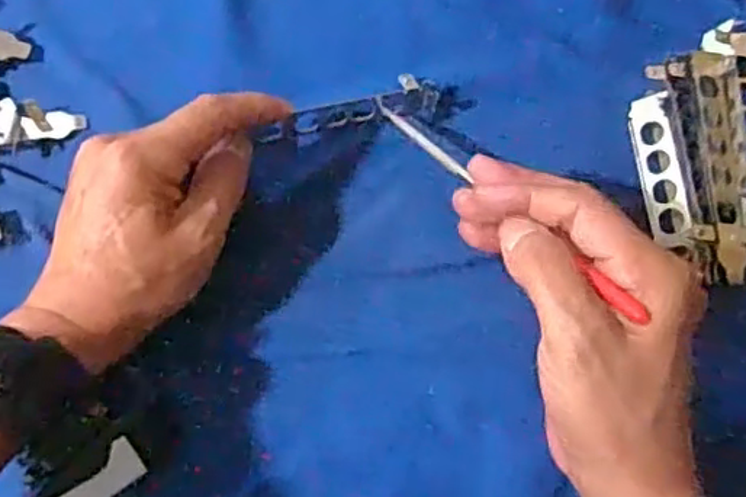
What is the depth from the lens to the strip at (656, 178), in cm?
41.6
